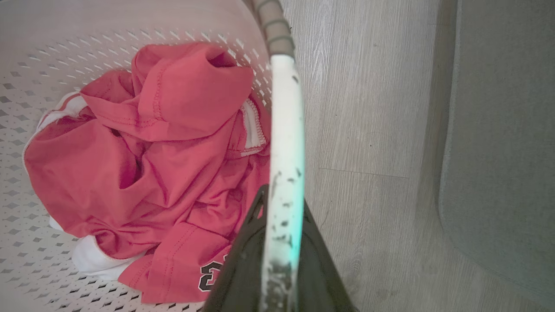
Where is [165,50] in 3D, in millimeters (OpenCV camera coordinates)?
(-80, -76, 153)

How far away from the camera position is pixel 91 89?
0.187 meters

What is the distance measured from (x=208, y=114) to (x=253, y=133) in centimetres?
4.7

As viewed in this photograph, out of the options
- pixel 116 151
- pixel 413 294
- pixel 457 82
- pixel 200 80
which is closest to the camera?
pixel 200 80

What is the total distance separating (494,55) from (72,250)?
481 millimetres

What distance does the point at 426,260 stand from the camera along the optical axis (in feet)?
1.398

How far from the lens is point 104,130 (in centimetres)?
18.4

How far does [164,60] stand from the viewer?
14.0 cm

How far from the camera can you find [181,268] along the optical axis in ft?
0.546

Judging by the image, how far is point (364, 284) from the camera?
1.438ft

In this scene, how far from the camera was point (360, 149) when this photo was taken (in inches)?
17.70

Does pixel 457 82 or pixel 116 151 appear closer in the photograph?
pixel 116 151

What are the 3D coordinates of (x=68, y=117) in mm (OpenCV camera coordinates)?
(-200, -37, 201)

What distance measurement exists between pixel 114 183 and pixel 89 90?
0.288 feet

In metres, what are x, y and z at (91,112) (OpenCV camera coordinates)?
(-0.177, -0.041, 0.202)

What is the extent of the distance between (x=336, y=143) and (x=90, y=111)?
0.399m

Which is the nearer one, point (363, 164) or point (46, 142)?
point (46, 142)

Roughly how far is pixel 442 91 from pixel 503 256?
0.325 m

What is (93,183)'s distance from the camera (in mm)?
179

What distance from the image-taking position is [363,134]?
1.473 feet

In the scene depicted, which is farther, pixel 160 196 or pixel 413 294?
pixel 413 294

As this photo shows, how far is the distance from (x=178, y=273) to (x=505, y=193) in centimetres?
32.0

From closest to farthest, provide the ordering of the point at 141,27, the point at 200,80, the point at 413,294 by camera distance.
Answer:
the point at 200,80 < the point at 141,27 < the point at 413,294
